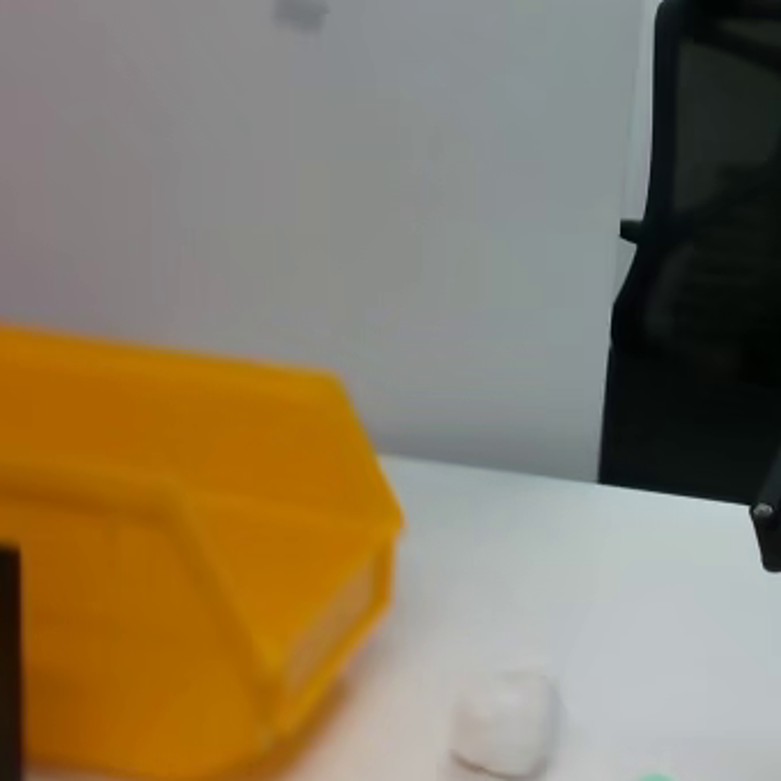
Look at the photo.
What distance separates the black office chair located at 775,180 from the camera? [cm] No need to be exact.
216 centimetres

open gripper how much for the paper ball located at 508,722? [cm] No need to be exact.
4 centimetres

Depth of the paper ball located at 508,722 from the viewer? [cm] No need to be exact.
51 centimetres

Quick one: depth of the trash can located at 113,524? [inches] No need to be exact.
18 inches

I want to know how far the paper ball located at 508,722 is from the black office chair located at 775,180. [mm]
1724 millimetres

